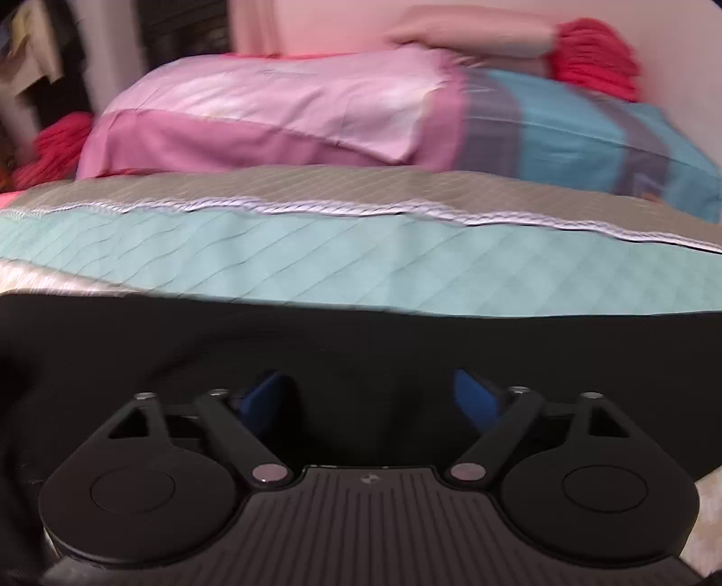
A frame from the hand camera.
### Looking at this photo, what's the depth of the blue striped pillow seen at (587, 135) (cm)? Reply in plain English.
The range from the camera to the blue striped pillow seen at (587, 135) is 54.1cm.

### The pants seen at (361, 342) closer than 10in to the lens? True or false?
True.

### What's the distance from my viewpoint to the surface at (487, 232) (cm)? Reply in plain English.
Measured from the camera, the surface at (487, 232) is 21.3cm away.

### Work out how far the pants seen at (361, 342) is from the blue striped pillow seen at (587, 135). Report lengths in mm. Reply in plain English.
distance from the pants seen at (361, 342) to the blue striped pillow seen at (587, 135) is roughly 690mm

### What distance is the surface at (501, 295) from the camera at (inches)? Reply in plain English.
The camera is separated from the surface at (501, 295) by 7.2in.

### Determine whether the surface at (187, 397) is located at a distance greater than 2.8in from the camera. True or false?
True.

